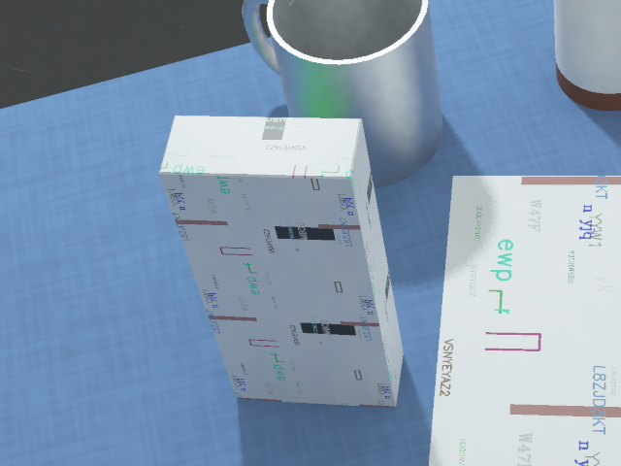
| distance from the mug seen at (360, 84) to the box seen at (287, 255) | 6.0 inches |
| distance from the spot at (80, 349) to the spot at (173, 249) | 3.2 inches |
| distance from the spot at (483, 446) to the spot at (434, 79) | 8.4 inches |
